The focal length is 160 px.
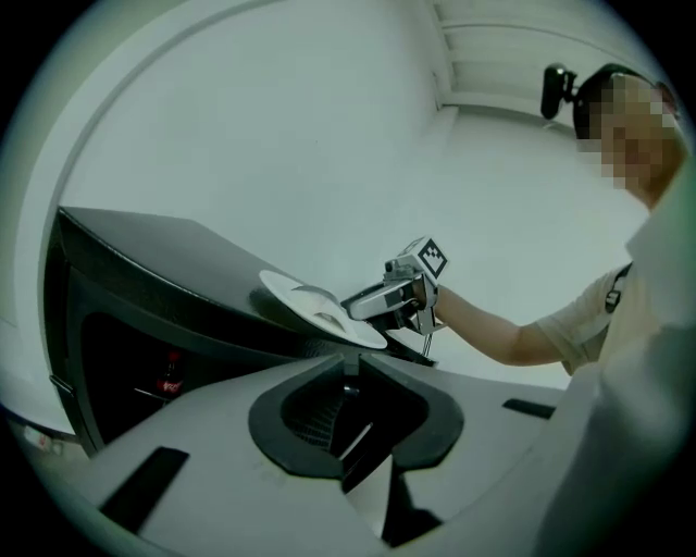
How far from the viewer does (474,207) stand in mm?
636

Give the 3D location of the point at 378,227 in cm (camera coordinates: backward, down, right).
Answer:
(-79.1, -24.1, 12.8)

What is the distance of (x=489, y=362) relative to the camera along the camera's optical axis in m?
0.435

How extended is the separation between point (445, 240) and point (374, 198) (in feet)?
1.207

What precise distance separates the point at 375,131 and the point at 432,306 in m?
0.763

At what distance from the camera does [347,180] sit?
0.571 m

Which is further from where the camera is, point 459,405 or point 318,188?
point 318,188

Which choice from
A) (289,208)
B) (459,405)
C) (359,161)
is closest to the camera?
(459,405)

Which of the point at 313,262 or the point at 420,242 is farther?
the point at 313,262

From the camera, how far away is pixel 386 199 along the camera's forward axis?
775mm

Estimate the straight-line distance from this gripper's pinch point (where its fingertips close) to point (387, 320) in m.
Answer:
0.178

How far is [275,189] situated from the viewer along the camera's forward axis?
40.5 centimetres

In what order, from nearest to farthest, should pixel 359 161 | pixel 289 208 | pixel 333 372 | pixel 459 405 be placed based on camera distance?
pixel 459 405 → pixel 333 372 → pixel 289 208 → pixel 359 161

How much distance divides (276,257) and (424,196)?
74.1cm

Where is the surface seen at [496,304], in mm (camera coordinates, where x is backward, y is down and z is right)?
(-495, 104, 535)

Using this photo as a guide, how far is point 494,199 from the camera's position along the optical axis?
604mm

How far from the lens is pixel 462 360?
479 millimetres

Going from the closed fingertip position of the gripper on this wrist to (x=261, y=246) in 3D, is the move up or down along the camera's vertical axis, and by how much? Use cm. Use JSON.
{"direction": "up", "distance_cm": 13.9}

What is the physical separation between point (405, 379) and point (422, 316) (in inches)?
8.12

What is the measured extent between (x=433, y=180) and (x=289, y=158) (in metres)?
0.729

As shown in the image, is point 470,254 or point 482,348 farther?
point 470,254

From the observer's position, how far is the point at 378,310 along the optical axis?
22.7 cm

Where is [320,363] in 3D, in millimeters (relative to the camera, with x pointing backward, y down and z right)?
(-91, 53, -20)

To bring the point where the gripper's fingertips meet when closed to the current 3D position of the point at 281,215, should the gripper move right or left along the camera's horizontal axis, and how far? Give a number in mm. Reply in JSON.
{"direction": "left", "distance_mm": 219}

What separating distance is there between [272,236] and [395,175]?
694 millimetres

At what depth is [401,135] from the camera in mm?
708

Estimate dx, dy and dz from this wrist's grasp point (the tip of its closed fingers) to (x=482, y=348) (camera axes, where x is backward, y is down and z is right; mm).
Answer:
(-166, 99, 263)
